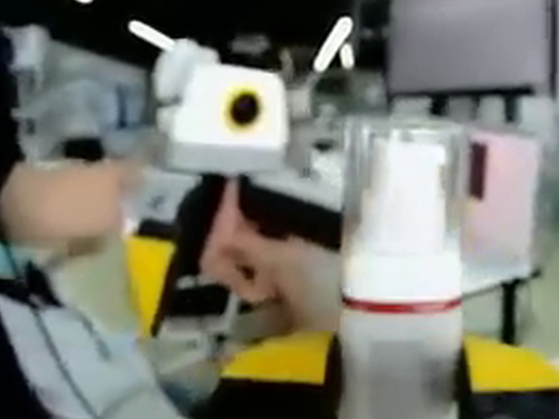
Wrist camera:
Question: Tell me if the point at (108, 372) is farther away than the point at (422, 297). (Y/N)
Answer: Y

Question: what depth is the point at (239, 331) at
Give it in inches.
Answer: 69.7 in

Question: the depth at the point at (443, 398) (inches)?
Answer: 4.0 in

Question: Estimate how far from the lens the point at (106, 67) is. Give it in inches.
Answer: 203.1 in

